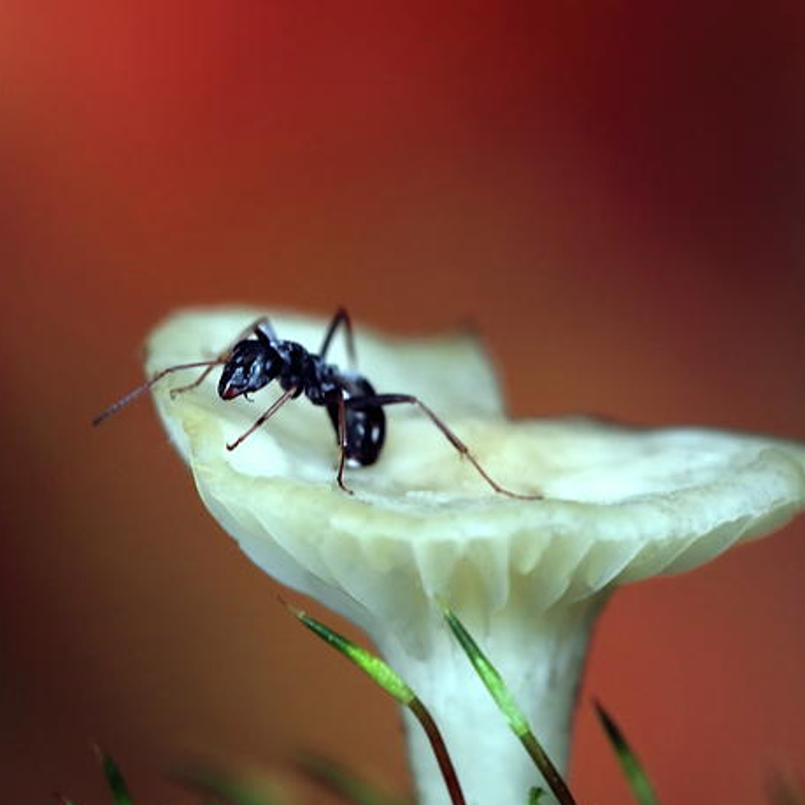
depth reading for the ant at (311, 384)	0.082 meters.
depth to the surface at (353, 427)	0.079 meters.
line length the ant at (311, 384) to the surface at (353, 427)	0.003 meters.
